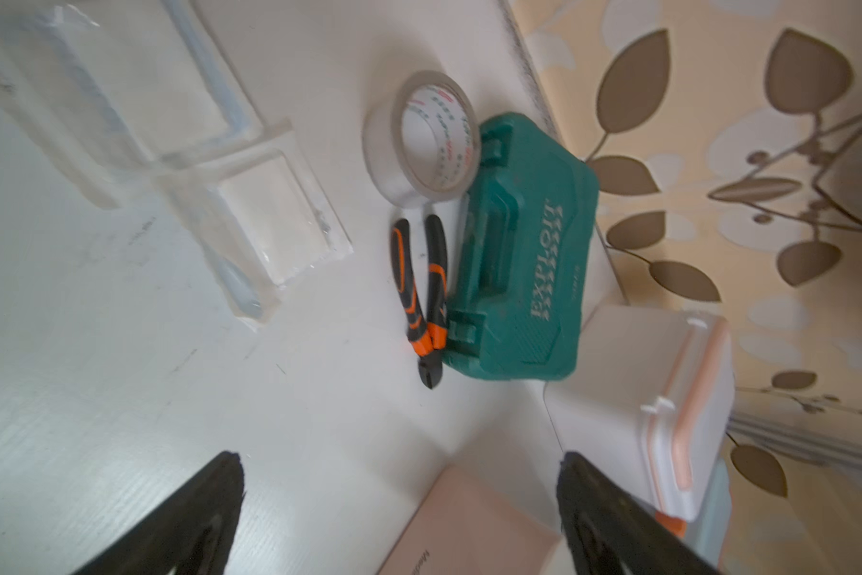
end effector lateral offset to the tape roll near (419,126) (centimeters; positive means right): 2
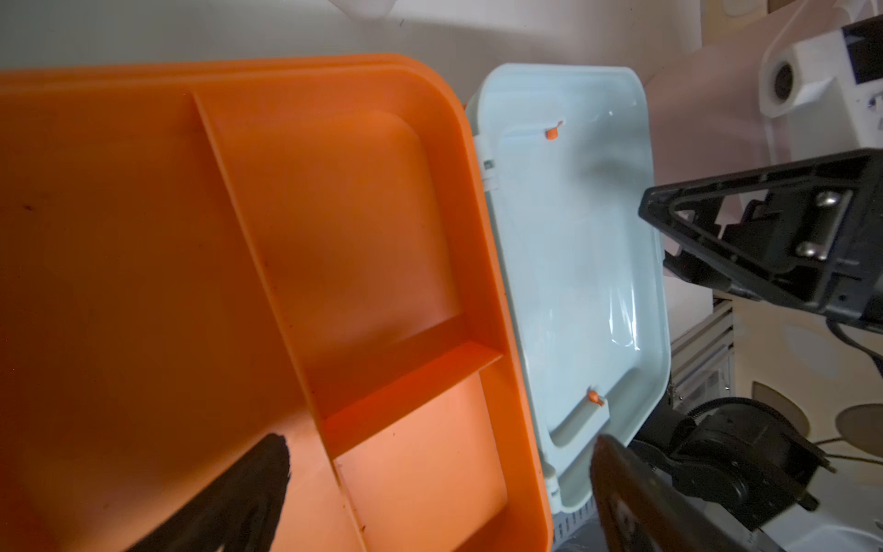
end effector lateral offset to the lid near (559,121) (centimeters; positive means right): 7
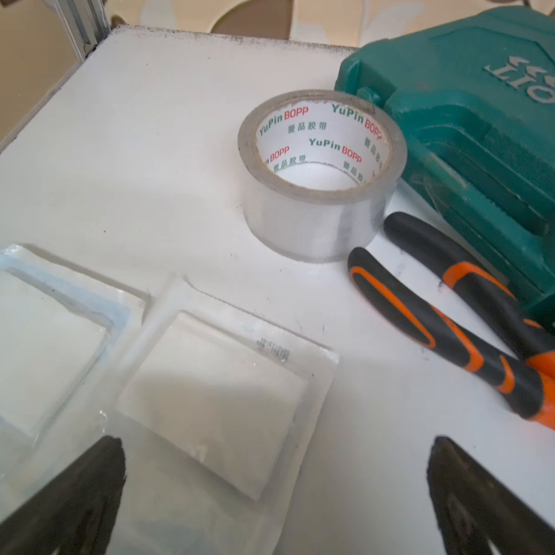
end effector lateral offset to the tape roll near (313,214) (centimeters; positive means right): 2
